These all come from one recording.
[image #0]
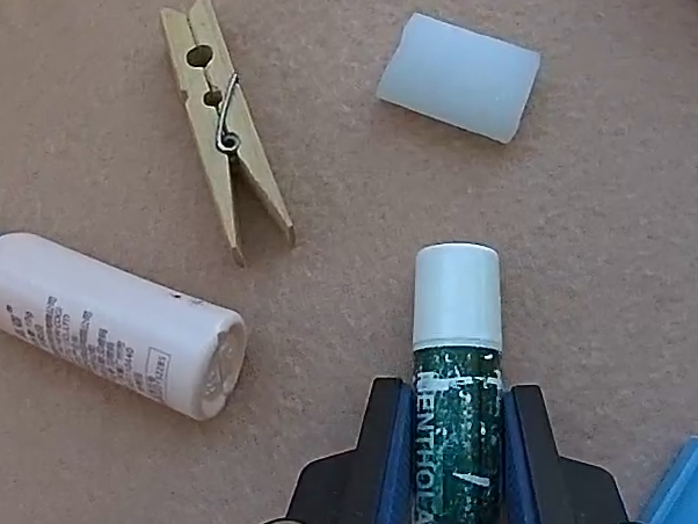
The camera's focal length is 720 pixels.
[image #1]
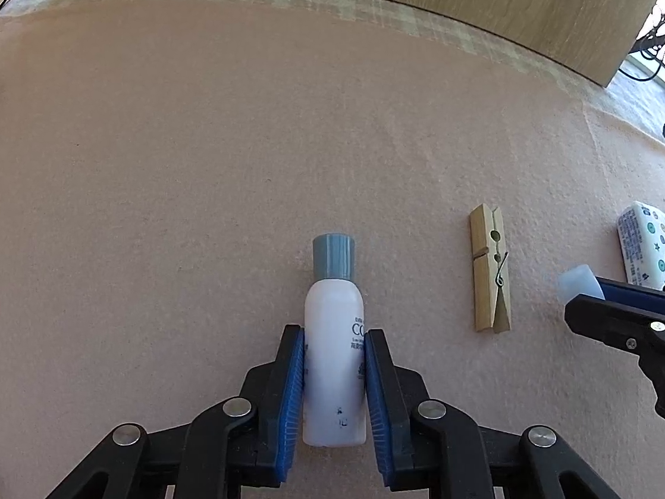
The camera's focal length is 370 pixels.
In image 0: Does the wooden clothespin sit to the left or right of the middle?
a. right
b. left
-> b
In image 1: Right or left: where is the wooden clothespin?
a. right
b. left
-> a
